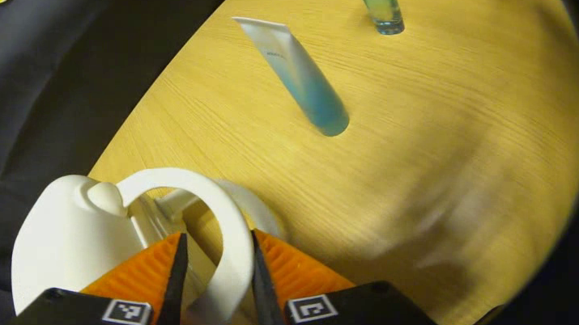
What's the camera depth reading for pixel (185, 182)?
~145 mm
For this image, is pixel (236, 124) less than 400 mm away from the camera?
Yes
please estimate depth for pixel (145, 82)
~402 mm
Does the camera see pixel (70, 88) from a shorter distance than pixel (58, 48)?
No
